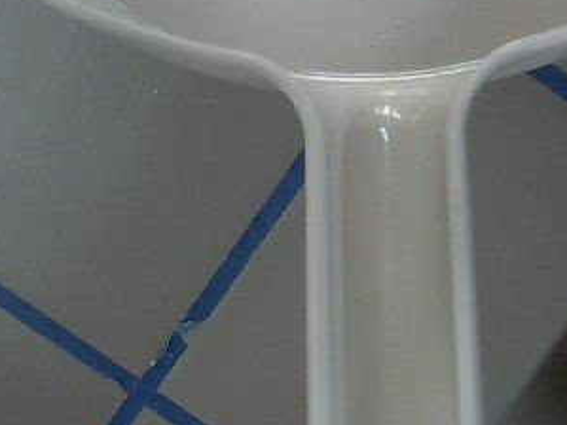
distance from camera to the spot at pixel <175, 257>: 419 mm
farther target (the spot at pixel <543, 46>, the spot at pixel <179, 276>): the spot at pixel <179, 276>
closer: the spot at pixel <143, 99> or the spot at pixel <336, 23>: the spot at pixel <336, 23>
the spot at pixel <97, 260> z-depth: 425 mm
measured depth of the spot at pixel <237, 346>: 420 mm
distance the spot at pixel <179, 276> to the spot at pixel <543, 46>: 289 mm
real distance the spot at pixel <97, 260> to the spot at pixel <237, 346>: 78 mm
